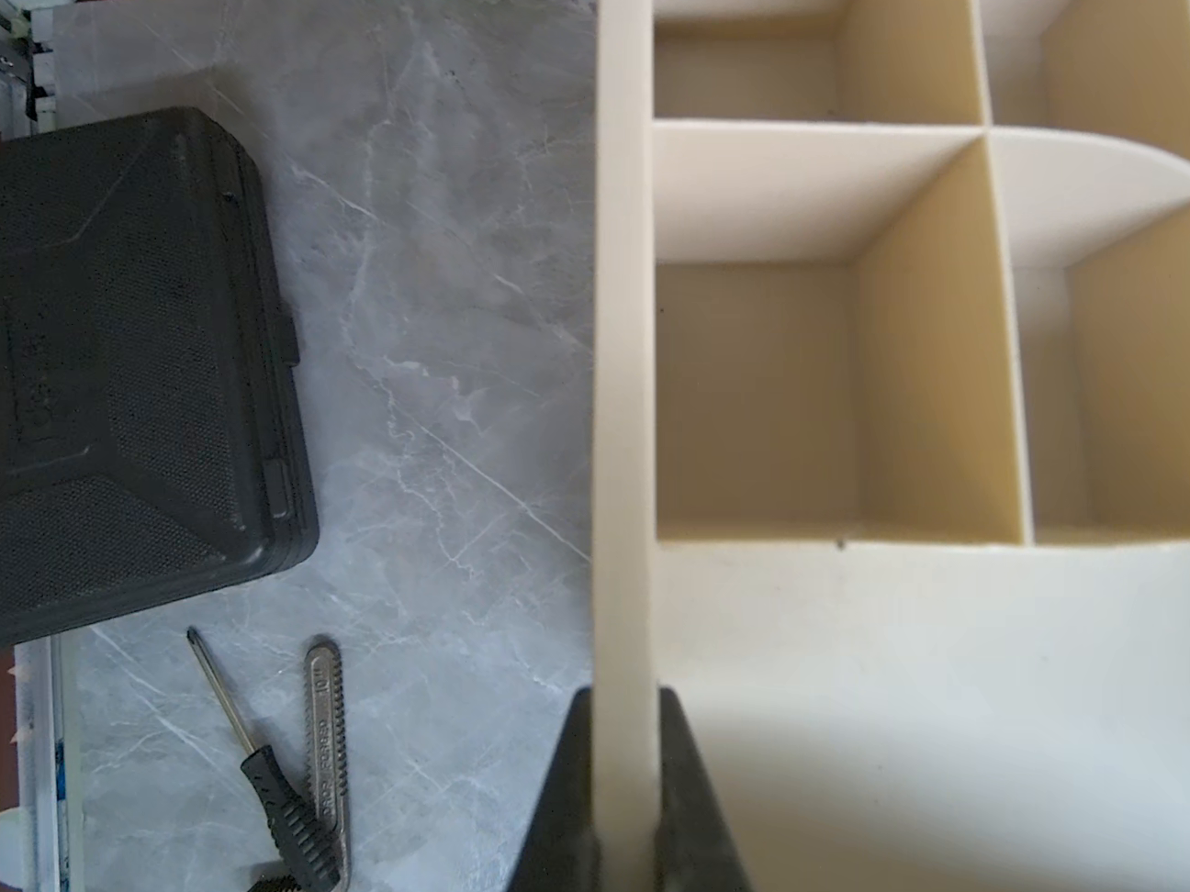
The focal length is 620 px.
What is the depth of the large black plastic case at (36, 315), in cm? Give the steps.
True span ≈ 22.6 cm
Edge pixels: (0, 145), (100, 619)
Span in the image = √((100 - 0)² + (619 - 145)²) = 484 px
Distance = focal length · true span / span in the image = 620 · 22.6 / 484 = 29.0 cm
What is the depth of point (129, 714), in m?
0.331
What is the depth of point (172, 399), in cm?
29.6
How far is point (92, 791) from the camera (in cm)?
32.5
